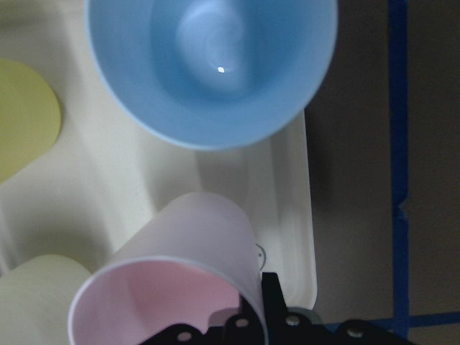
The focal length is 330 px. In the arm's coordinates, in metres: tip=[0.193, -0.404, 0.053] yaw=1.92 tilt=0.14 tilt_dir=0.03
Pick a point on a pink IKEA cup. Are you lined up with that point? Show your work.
Pink IKEA cup: pixel (180, 281)
Going straight down, the gripper lands at: (255, 240)
Error right in the image ≈ -0.043 m
Error up in the image ≈ -0.010 m
Image right, in the arm's axes = (cos(yaw), sin(yaw)) = (cos(1.92), sin(1.92)) = (-0.342, 0.940)
Image up, in the arm's axes = (-sin(yaw), cos(yaw)) = (-0.940, -0.342)
Move = error right · image right + error up · image up = -0.043 · (-0.342, 0.940) + (-0.010) · (-0.940, -0.342) = (0.024, -0.037) m
Target = tip + move = (0.193, -0.404) + (0.024, -0.037) = (0.217, -0.441) m
Distance to move = √(0.024² + (-0.037)²) = 0.044 m
Lined up (within 0.02 m)? 0.044 ≥ 0.02, so no
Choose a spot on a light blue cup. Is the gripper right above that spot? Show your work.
Light blue cup: pixel (216, 65)
Going straight down, the gripper lands at: (255, 240)
Error right in the image ≈ -0.021 m
Error up in the image ≈ 0.109 m
Image right, in the arm's axes = (cos(yaw), sin(yaw)) = (cos(1.92), sin(1.92)) = (-0.342, 0.940)
Image up, in the arm's axes = (-sin(yaw), cos(yaw)) = (-0.940, -0.342)
Move = error right · image right + error up · image up = -0.021 · (-0.342, 0.940) + 0.109 · (-0.940, -0.342) = (-0.095, -0.057) m
Target = tip + move = (0.193, -0.404) + (-0.095, -0.057) = (0.098, -0.461) m
Distance to move = √((-0.095)² + (-0.057)²) = 0.111 m
Lined up (within 0.02 m)? 0.111 ≥ 0.02, so no
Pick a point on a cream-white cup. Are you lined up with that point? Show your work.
Cream-white cup: pixel (36, 295)
Going straight down, the gripper lands at: (255, 240)
Error right in the image ≈ -0.122 m
Error up in the image ≈ -0.012 m
Image right, in the arm's axes = (cos(yaw), sin(yaw)) = (cos(1.92), sin(1.92)) = (-0.342, 0.940)
Image up, in the arm's axes = (-sin(yaw), cos(yaw)) = (-0.940, -0.342)
Move = error right · image right + error up · image up = -0.122 · (-0.342, 0.940) + (-0.012) · (-0.940, -0.342) = (0.053, -0.111) m
Target = tip + move = (0.193, -0.404) + (0.053, -0.111) = (0.246, -0.515) m
Distance to move = √(0.053² + (-0.111)²) = 0.123 m
Lined up (within 0.02 m)? 0.123 ≥ 0.02, so no
